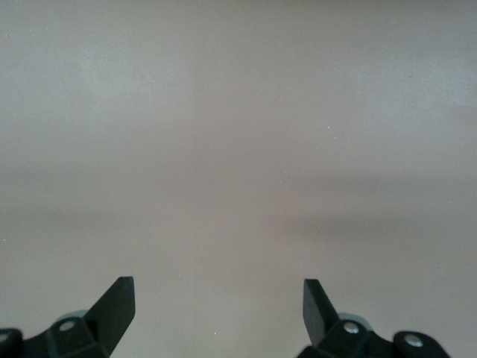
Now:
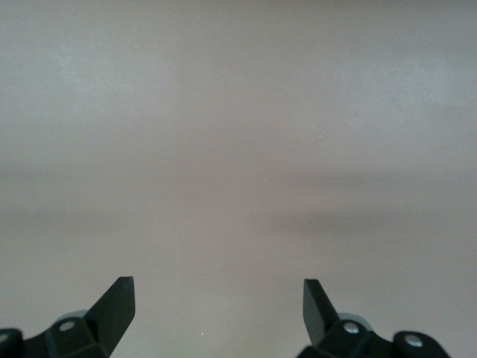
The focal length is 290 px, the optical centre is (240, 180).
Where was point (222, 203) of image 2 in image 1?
[236, 203]
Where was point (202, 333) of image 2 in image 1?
[215, 333]
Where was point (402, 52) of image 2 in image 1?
[419, 53]
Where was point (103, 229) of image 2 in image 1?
[119, 228]
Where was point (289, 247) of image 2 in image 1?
[303, 248]
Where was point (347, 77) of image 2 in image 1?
[363, 78]
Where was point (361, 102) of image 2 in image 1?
[377, 103]
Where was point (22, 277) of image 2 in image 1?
[42, 273]
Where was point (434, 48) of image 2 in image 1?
[454, 49]
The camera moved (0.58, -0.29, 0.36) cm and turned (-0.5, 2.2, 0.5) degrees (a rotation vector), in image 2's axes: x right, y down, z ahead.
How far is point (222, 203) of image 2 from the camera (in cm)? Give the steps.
Match in image 1: (236, 203)
Lens distortion: small
Corrected for the turn = (236, 203) rotated by (0.5, -2.2, -0.5) degrees = (225, 201)
Parallax in x = 225 - 222 = 3 px, too small to triangulate
Depth by eye ≈ 55.3 cm
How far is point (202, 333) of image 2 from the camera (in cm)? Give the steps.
Match in image 1: (215, 333)
Lens distortion: small
Corrected for the turn = (215, 333) rotated by (0.5, -2.2, -0.5) degrees = (205, 331)
Parallax in x = 205 - 202 = 3 px, too small to triangulate
Depth by eye ≈ 61.3 cm
